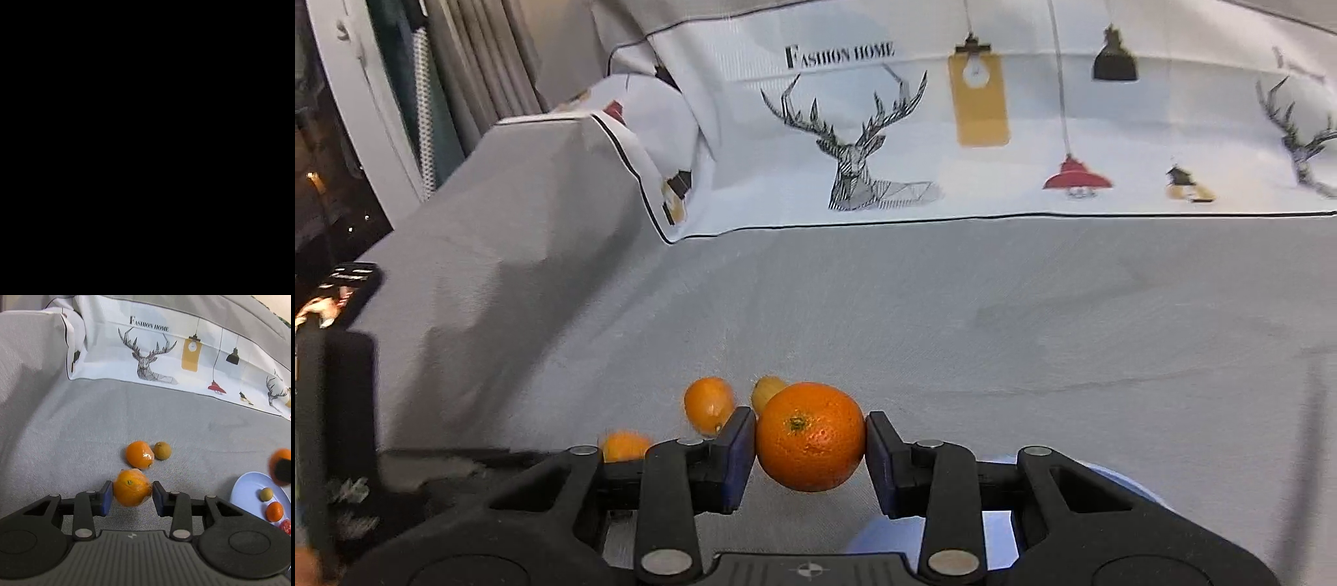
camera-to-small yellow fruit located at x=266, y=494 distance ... 9.1 in
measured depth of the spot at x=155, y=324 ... 16.8 in
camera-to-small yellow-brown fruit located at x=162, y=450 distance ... 9.6 in
